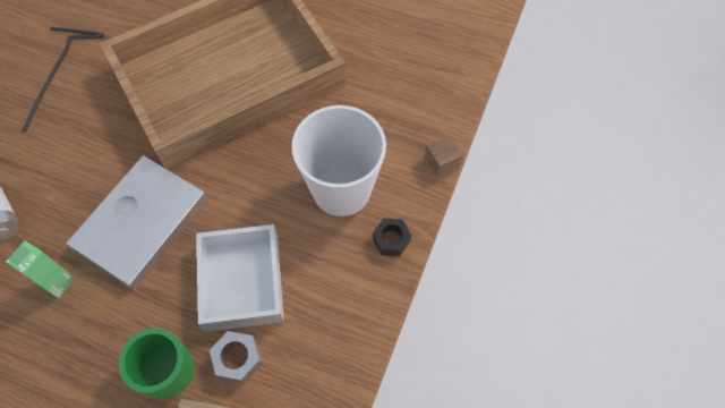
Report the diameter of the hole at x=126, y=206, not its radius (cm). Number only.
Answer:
2
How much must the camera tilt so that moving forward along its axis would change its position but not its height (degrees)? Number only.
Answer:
65
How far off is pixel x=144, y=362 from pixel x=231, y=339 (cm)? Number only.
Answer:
8
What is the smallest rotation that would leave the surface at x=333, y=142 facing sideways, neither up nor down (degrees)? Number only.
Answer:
8
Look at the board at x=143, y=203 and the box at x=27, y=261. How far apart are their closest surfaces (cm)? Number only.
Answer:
2
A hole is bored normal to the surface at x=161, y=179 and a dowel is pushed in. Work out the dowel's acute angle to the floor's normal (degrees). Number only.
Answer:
0
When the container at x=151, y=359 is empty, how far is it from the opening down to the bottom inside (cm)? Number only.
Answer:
4
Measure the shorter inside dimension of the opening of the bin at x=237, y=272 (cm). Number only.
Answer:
6
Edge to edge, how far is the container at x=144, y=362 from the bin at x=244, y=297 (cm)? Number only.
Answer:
2
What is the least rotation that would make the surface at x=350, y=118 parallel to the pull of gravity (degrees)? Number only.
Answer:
8
